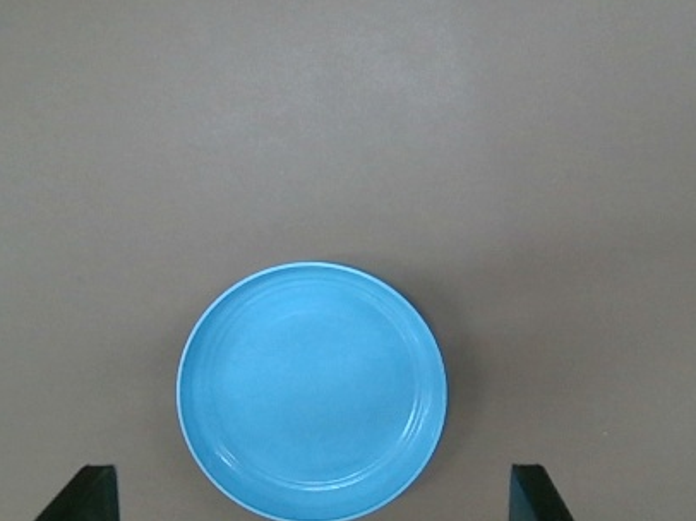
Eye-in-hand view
How much farther forward along the approach axis is the blue plate at (312, 391) than the fingertips? Answer in a sentence.

I'd say 33.4 centimetres.

Hey, is the hand aimed at the blue plate at (312, 391) to within about 5 centimetres? (Y/N)

N.

